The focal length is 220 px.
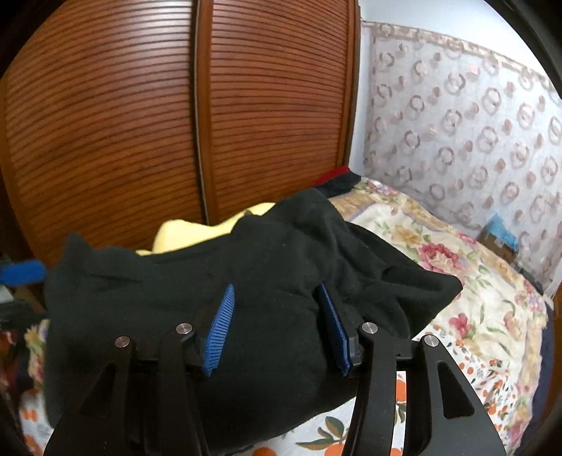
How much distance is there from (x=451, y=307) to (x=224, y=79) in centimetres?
99.3

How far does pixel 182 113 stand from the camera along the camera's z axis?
1.680 ft

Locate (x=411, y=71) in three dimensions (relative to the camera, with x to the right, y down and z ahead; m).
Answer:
(1.100, -1.301, 1.103)

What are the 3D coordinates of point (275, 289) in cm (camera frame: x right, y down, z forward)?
(0.0, 3.1, 11.7)

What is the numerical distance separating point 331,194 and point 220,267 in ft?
2.854

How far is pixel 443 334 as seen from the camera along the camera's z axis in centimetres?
40.6

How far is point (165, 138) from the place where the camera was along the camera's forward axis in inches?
20.43

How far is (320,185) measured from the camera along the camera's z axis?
3.094ft

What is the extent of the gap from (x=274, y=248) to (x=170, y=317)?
79 mm

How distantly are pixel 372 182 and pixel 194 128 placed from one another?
957 mm

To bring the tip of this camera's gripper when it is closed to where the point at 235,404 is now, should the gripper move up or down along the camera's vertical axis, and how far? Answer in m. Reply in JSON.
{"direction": "down", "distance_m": 0.032}

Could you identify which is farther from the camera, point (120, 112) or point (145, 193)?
point (145, 193)

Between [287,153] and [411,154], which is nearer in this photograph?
[287,153]

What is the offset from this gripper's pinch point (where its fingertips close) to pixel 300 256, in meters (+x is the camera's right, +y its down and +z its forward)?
(0.015, -0.022, 0.007)

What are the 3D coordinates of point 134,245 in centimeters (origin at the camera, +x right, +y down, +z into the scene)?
(-45.7, 4.1, 59.9)

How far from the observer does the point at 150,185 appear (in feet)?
1.824

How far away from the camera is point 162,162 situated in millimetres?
547

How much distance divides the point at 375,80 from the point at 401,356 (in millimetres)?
2093

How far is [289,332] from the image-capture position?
0.303 ft

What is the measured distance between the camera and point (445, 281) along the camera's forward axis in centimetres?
10.7

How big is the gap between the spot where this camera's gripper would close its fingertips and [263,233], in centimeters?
4.5

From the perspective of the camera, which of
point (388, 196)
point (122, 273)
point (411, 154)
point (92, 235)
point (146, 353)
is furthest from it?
point (411, 154)

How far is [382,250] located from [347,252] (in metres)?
0.031

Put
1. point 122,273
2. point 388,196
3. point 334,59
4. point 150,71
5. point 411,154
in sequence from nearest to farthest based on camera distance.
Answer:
point 122,273
point 150,71
point 334,59
point 388,196
point 411,154

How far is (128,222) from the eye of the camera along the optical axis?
556 millimetres

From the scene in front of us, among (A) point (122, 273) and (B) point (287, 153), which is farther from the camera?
(B) point (287, 153)

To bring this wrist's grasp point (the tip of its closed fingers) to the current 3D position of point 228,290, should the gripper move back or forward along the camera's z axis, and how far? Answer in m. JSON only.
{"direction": "back", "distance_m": 0.025}
